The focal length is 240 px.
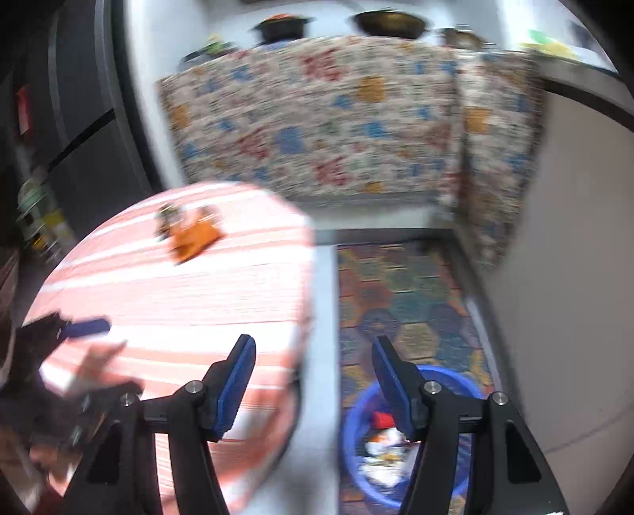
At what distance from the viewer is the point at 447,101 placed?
1.720 ft

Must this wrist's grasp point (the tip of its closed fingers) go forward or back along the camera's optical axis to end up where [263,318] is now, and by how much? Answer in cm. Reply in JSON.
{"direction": "forward", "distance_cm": 10.1}

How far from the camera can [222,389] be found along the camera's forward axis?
2.91 inches

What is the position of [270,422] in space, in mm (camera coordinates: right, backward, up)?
(-34, -174, -124)

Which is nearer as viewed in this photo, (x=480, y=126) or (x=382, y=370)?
(x=382, y=370)

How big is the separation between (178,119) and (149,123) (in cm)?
10.7

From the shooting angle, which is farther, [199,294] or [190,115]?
[190,115]

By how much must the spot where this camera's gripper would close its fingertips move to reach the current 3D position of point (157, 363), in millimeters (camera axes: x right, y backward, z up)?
(-155, -66, -53)

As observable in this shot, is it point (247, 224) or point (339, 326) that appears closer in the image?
point (247, 224)

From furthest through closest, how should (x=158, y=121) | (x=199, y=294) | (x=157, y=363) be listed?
(x=158, y=121), (x=199, y=294), (x=157, y=363)

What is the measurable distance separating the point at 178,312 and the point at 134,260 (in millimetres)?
179

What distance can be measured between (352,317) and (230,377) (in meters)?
0.72

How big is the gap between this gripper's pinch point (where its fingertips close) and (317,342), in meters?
0.62

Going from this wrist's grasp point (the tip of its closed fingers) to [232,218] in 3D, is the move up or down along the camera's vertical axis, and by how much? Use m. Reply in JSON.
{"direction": "up", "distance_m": 0.127}

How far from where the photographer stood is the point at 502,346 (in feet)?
1.74

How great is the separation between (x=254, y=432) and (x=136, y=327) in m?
0.19

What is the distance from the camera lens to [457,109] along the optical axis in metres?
0.51

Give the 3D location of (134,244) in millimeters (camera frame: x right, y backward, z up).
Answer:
(-330, -364, 55)

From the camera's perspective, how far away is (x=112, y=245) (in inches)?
14.87

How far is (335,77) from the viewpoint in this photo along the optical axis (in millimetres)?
527

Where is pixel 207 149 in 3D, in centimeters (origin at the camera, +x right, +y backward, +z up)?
(-36.2, -70.9, 43.3)

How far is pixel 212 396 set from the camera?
0.07 m

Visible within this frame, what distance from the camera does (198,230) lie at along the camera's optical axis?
30.5 cm

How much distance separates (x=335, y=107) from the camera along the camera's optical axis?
597 mm

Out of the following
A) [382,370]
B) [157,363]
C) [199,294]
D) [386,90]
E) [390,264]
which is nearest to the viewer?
[382,370]

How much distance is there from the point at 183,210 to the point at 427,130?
28.65 inches

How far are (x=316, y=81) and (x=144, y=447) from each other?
78.4 centimetres
